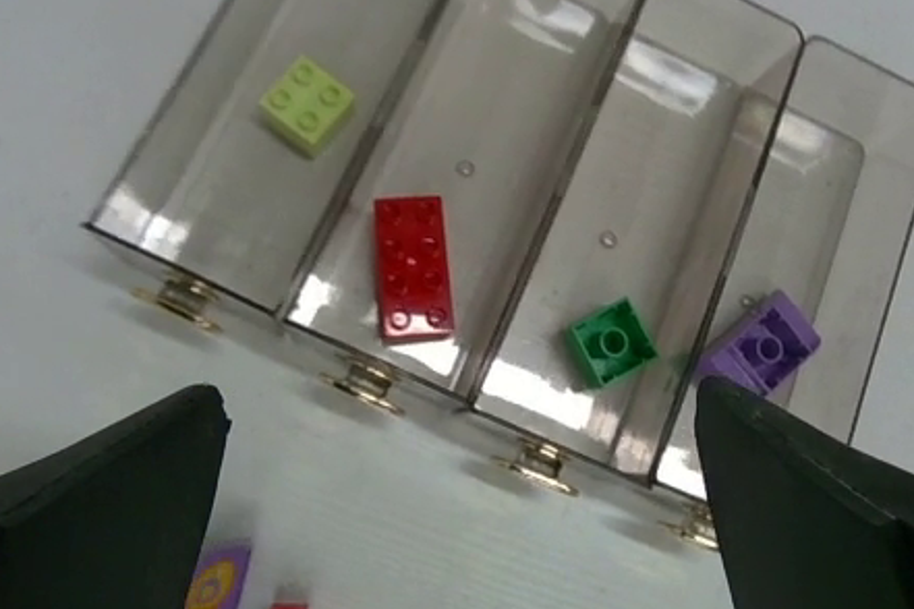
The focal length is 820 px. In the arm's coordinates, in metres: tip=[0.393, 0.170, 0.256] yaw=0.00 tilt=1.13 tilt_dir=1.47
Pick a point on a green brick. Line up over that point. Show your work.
Green brick: pixel (608, 342)
Going straight down, the gripper lands at: (380, 460)
Offset right in the picture ≈ 0.105 m
Offset up in the picture ≈ 0.053 m
Picture right, in the arm's axes = (cos(yaw), sin(yaw)) = (cos(0.00), sin(0.00)) = (1.000, 0.000)
Picture up, in the arm's axes = (-sin(yaw), cos(yaw)) = (0.000, 1.000)
Move = offset right · picture right + offset up · picture up = 0.105 · (1.000, 0.000) + 0.053 · (0.000, 1.000) = (0.105, 0.053) m
New position = tip + move = (0.393, 0.170) + (0.105, 0.053) = (0.498, 0.223) m
Distance to move = √(0.105² + 0.053²) = 0.118 m
Lined up to begin with (within 0.02 m)? 0.118 ≥ 0.02, so no
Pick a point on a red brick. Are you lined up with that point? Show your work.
Red brick: pixel (415, 264)
Going straight down, the gripper lands at: (380, 460)
Offset right in the picture ≈ 0.013 m
Offset up in the picture ≈ 0.084 m
Picture right, in the arm's axes = (cos(yaw), sin(yaw)) = (cos(0.00), sin(0.00)) = (1.000, 0.000)
Picture up, in the arm's axes = (-sin(yaw), cos(yaw)) = (0.000, 1.000)
Move = offset right · picture right + offset up · picture up = 0.013 · (1.000, 0.000) + 0.084 · (0.000, 1.000) = (0.013, 0.084) m
New position = tip + move = (0.393, 0.170) + (0.013, 0.084) = (0.406, 0.254) m
Distance to move = √(0.013² + 0.084²) = 0.085 m
Lined up (within 0.02 m)? 0.085 ≥ 0.02, so no
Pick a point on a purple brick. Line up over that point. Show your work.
Purple brick: pixel (757, 342)
Going straight down, the gripper lands at: (380, 460)
Offset right in the picture ≈ 0.175 m
Offset up in the picture ≈ 0.053 m
Picture right, in the arm's axes = (cos(yaw), sin(yaw)) = (cos(0.00), sin(0.00)) = (1.000, 0.000)
Picture up, in the arm's axes = (-sin(yaw), cos(yaw)) = (0.000, 1.000)
Move = offset right · picture right + offset up · picture up = 0.175 · (1.000, 0.000) + 0.053 · (0.000, 1.000) = (0.175, 0.053) m
New position = tip + move = (0.393, 0.170) + (0.175, 0.053) = (0.568, 0.223) m
Distance to move = √(0.175² + 0.053²) = 0.183 m
Lined up to begin with (within 0.02 m)? 0.183 ≥ 0.02, so no
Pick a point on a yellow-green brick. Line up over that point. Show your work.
Yellow-green brick: pixel (307, 102)
Going straight down, the gripper lands at: (380, 460)
Offset right in the picture ≈ -0.037 m
Offset up in the picture ≈ 0.158 m
Picture right, in the arm's axes = (cos(yaw), sin(yaw)) = (cos(0.00), sin(0.00)) = (1.000, 0.000)
Picture up, in the arm's axes = (-sin(yaw), cos(yaw)) = (0.000, 1.000)
Move = offset right · picture right + offset up · picture up = -0.037 · (1.000, 0.000) + 0.158 · (0.000, 1.000) = (-0.037, 0.158) m
New position = tip + move = (0.393, 0.170) + (-0.037, 0.158) = (0.356, 0.328) m
Distance to move = √((-0.037)² + 0.158²) = 0.162 m
Lined up to begin with (within 0.02 m)? 0.162 ≥ 0.02, so no
